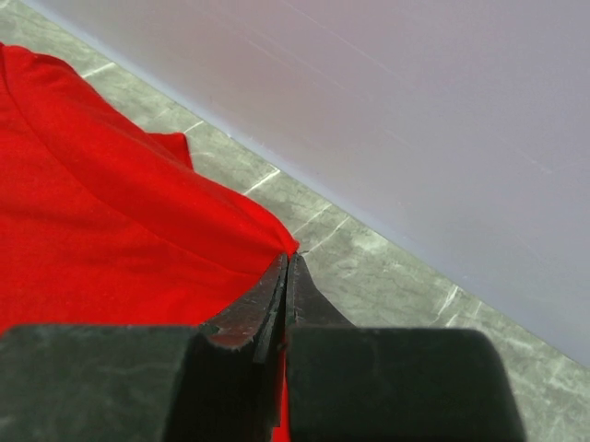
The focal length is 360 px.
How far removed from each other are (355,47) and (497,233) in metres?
0.136

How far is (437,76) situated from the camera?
0.494 ft

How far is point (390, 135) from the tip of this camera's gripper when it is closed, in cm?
9.4

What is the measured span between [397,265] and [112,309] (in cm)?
19.3

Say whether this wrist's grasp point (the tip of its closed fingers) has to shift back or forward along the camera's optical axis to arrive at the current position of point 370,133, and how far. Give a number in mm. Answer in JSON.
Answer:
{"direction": "forward", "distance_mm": 52}

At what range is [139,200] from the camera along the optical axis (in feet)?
0.699

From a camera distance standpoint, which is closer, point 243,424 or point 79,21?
point 243,424

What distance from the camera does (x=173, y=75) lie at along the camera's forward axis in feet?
0.844

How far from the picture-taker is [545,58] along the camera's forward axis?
12.4 centimetres

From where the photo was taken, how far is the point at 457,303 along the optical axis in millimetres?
270

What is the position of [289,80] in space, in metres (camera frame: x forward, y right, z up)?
(0.200, -0.007, 0.077)

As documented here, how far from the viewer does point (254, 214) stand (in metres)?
0.208

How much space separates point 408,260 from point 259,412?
0.744 feet

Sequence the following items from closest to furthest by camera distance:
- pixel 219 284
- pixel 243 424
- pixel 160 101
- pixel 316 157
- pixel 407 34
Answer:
pixel 243 424 → pixel 407 34 → pixel 219 284 → pixel 316 157 → pixel 160 101

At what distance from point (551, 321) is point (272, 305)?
0.248 metres

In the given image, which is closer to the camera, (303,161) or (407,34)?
(407,34)

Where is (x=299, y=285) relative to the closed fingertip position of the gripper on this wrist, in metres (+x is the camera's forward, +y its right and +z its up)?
(-0.042, 0.004, -0.001)

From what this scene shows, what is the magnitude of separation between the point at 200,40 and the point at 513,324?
0.295 meters

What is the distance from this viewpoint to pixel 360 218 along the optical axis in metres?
0.273

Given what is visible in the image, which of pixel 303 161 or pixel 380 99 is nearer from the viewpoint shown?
pixel 380 99

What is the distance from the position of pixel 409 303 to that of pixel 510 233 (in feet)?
0.286

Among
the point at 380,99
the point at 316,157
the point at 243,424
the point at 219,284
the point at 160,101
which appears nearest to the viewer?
the point at 243,424

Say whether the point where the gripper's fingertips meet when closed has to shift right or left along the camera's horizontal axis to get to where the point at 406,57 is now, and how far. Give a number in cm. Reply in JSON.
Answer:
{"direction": "right", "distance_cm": 4.9}

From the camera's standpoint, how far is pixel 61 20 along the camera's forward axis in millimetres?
272

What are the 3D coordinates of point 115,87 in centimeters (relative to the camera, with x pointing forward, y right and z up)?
(26.7, -13.9, 9.8)

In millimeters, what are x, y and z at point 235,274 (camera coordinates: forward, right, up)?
(221, -41, -34)

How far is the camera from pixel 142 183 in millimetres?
208
